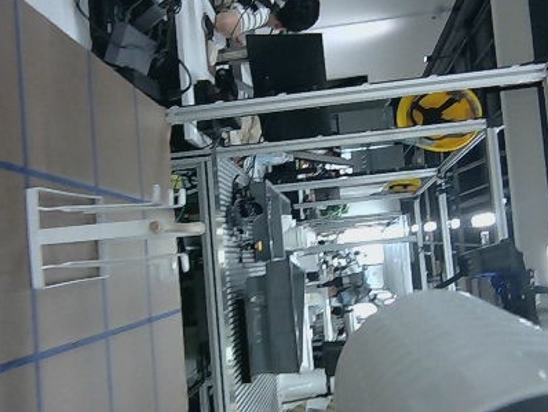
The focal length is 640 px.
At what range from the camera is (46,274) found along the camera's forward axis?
866 millimetres

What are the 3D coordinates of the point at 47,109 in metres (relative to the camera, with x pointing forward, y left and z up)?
(0.924, 0.322, 0.137)

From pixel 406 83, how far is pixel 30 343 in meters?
1.033

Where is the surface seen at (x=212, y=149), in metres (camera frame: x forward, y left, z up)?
(2.168, 0.206, 0.190)

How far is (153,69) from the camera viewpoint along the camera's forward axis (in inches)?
59.07

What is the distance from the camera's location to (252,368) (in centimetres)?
223.5

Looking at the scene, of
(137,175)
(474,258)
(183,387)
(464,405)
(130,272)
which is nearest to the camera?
(464,405)

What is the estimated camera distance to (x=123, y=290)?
1151 millimetres

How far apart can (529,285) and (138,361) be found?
2.752 feet

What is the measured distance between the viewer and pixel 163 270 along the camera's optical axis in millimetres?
1400

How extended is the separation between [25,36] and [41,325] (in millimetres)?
389

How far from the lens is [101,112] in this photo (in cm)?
113.1

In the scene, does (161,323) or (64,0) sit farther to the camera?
(161,323)

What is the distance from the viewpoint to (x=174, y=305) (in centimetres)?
146.0

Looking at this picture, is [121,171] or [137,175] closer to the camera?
[121,171]

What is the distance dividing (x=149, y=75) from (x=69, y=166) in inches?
21.86

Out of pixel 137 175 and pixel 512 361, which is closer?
pixel 512 361

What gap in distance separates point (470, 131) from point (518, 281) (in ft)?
5.358

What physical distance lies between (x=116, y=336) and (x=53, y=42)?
48.9 centimetres

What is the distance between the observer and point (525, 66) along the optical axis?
57.41 inches

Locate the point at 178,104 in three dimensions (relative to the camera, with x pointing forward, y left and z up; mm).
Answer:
(1593, 236, 251)

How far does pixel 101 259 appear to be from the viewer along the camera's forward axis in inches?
41.61

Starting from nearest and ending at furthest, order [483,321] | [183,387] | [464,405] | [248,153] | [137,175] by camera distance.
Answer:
[464,405] < [483,321] < [137,175] < [183,387] < [248,153]
